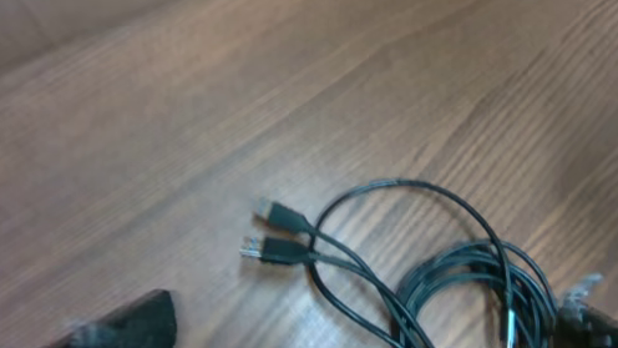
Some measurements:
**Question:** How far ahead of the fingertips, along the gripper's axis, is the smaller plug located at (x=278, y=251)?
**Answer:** around 0.139 metres

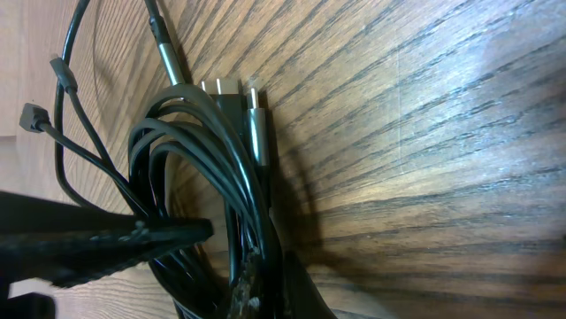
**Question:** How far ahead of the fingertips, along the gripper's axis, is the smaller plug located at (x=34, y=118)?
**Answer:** around 0.108 metres

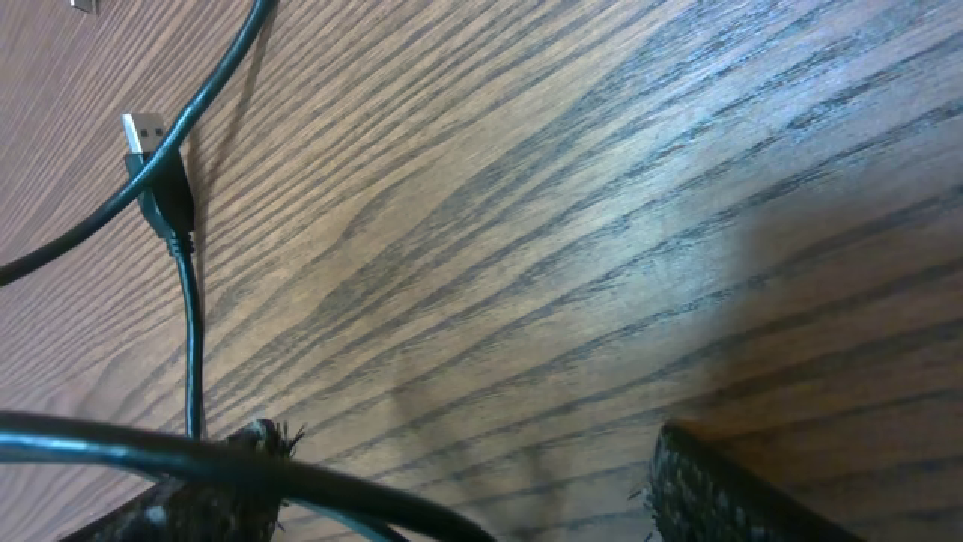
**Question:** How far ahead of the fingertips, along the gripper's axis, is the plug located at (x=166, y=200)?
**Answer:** around 0.091 metres

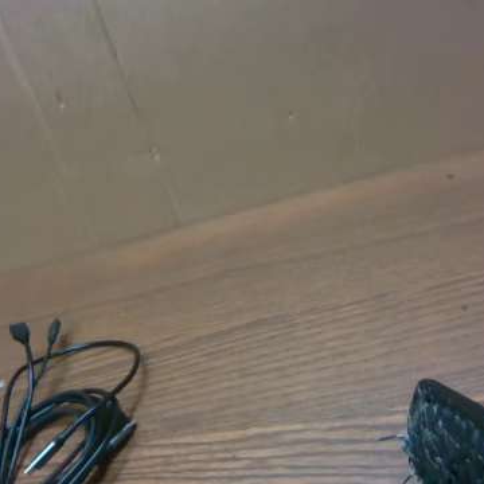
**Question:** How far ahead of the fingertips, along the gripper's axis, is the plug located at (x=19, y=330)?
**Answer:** around 0.294 metres

